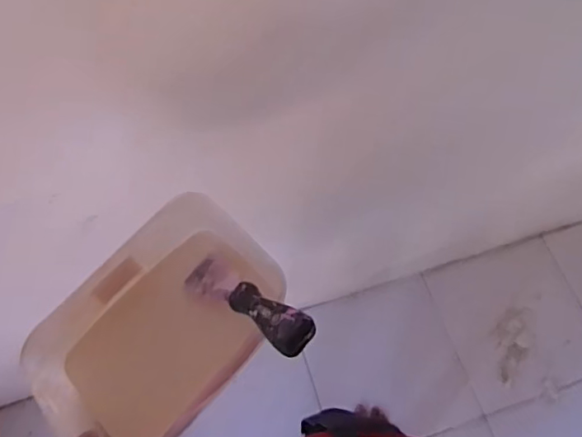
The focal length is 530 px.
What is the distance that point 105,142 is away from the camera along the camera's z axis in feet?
3.693

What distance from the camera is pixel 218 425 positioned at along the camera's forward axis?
1.413m

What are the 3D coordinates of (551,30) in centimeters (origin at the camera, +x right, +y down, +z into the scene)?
(50.0, -36.3, 99.5)

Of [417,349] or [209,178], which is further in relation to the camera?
[417,349]

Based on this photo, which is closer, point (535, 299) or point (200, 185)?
point (200, 185)

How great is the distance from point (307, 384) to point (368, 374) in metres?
0.166

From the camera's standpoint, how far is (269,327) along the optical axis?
0.382m

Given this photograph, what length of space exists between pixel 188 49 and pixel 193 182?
298 millimetres

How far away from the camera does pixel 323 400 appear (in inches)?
57.41

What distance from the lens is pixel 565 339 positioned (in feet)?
4.996

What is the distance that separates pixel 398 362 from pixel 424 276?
24.7 cm

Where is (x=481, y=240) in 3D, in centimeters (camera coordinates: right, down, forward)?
(51.6, 5.4, 147.1)

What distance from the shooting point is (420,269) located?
59.58 inches

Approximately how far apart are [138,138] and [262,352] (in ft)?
2.165

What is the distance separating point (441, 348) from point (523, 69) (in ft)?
2.630

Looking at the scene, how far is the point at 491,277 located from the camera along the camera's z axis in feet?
5.130

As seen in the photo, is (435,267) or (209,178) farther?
(435,267)

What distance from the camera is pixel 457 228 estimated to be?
1.380 m

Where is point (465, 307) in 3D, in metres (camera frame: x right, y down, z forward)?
(0.490, 0.245, 1.545)

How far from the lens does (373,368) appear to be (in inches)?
58.97

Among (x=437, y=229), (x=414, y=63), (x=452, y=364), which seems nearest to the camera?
(x=414, y=63)

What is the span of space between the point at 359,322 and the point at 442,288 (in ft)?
0.852

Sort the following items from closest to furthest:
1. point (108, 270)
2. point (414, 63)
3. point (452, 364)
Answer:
point (108, 270) < point (414, 63) < point (452, 364)
